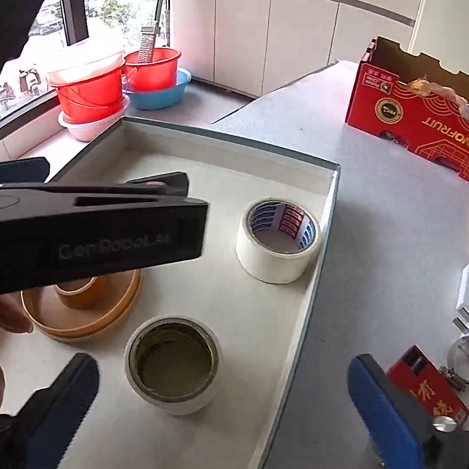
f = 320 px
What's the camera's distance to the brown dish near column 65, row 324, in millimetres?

The brown dish near column 65, row 324 sits about 179 mm away.

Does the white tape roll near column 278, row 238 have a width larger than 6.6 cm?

no

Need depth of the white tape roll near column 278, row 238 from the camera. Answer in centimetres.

Somewhere near 23.2 cm.

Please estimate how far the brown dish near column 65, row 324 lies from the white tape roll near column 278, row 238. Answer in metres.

About 0.158 m.

